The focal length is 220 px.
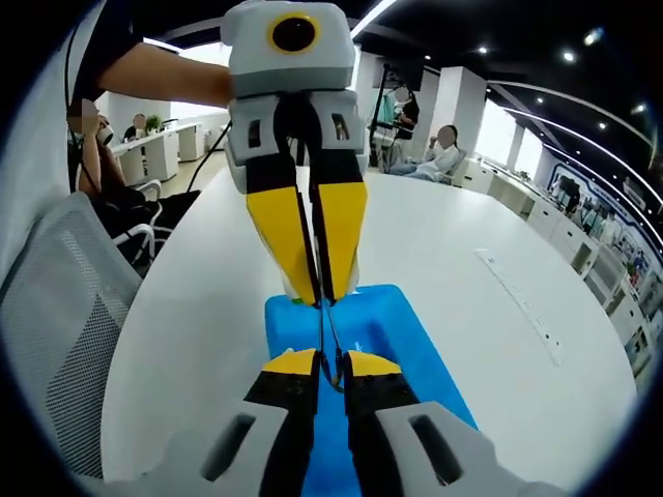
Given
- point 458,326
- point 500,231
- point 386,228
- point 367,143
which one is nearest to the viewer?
point 367,143

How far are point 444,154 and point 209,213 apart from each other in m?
2.14

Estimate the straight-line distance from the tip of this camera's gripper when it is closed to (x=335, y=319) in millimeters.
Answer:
74

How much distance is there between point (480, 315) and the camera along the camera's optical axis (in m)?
0.25

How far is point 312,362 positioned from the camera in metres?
0.09

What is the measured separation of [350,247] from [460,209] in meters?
0.63

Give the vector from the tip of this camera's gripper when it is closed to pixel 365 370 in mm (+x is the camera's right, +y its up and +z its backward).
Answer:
(10, 10, 39)

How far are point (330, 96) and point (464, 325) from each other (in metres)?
0.28

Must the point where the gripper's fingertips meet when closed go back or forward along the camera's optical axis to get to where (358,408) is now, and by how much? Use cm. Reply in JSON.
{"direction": "back", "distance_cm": 6.5}

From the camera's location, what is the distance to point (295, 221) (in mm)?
82

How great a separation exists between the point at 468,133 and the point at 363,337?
4419mm

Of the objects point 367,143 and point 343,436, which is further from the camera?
point 343,436

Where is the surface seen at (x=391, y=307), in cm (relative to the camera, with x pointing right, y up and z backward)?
(5.5, -5.1, -20.0)

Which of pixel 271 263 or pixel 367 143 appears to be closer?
pixel 367 143

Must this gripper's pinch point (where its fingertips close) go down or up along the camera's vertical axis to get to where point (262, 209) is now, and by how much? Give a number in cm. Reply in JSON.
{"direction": "up", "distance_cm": 7.9}

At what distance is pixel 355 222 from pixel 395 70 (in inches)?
76.79

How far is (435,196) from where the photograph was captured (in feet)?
2.05

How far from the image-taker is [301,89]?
110mm

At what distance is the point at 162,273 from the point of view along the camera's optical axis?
0.23 m

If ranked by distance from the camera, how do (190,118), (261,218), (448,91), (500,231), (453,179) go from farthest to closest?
(190,118) > (448,91) > (453,179) > (500,231) > (261,218)

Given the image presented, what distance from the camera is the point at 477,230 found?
18.63 inches

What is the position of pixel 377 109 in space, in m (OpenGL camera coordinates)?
(0.357, 1.160, -1.460)

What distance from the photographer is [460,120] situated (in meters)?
2.88

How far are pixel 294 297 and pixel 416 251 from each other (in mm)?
313

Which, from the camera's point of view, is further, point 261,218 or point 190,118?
point 190,118

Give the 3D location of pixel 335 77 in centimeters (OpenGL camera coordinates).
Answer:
(0.1, 11.1, -10.5)

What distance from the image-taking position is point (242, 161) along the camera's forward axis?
0.298 feet
